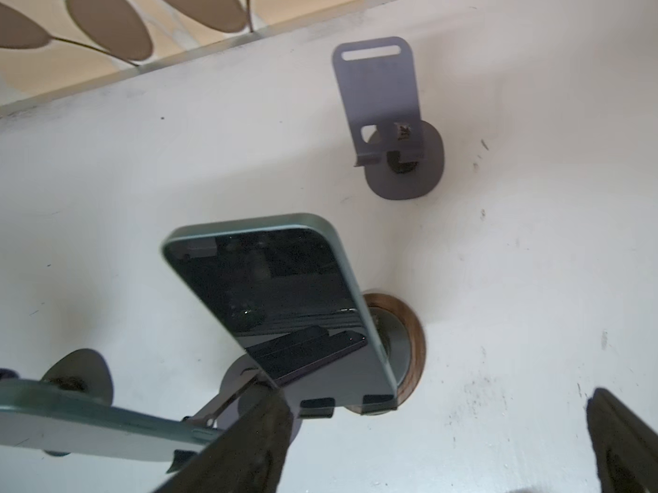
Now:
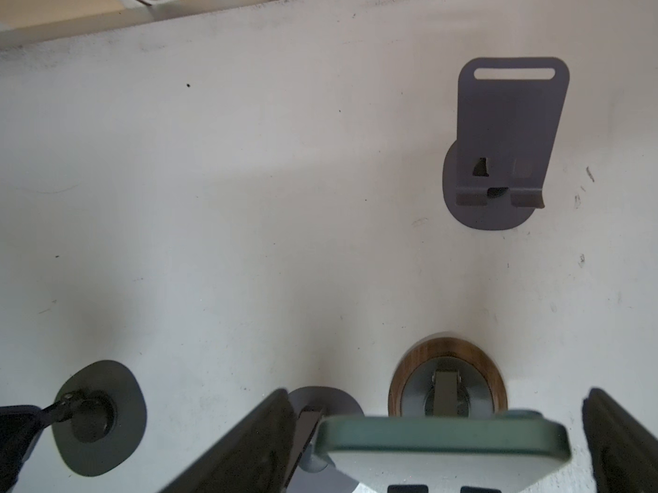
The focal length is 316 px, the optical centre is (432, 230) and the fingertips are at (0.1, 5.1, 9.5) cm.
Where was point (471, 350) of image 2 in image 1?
[391, 301]
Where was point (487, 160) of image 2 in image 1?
[377, 129]
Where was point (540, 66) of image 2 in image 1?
[388, 44]
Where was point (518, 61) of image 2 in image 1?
[371, 43]
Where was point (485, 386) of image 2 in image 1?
[403, 329]
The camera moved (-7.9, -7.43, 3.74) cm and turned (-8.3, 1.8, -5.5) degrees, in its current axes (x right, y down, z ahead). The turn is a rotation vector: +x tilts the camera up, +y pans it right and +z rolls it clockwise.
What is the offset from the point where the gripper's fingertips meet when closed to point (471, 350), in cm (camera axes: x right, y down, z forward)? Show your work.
Same point in image 1: (391, 301)
Lens distortion: small
With the camera's turn undone = (391, 301) rotated by (8.3, -1.8, 5.5) degrees = (377, 250)
Disparity in y = 250 - 350 = -100 px
Pixels from centre = 250 - 230 = 20 px
Depth = (focal length * move down - pixels from centre * move ahead) / disparity = (316 * (-7.43) - 20 * 3.74) / (-100) = (-2347.88 - 74.8) / (-100) = -2422.68 / (-100) = 24.2 cm
Right of the camera: about 3.0 cm
Down from the camera: about 8.6 cm
Offset = (right, down, depth) - fingertips = (3.0, 8.6, 24.2) - (0.1, 5.1, 9.5) = (2.9, 3.5, 14.7) cm
Is that point where the fingertips would close? no
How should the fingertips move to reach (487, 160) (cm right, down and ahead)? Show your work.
Same point in image 1: (377, 129)
Lens distortion: small
With the camera's turn undone = (377, 129) rotated by (8.3, -1.8, 5.5) degrees = (376, 69)
Disparity in x = 376 - 487 = -111 px
Pixels from centre = 376 - 432 = -56 px
Depth = (focal length * move right - pixels from centre * move ahead) / disparity = (316 * (-7.9) - (-56) * 3.74) / (-111) = (-2496.4 - (-209.44)) / (-111) = -2286.96 / (-111) = 20.6 cm
Right of the camera: about 3.6 cm
Down from the camera: about -4.3 cm
Offset = (right, down, depth) - fingertips = (3.6, -4.3, 20.6) - (0.1, 5.1, 9.5) = (3.5, -9.4, 11.1) cm
Is that point where the fingertips would close? no
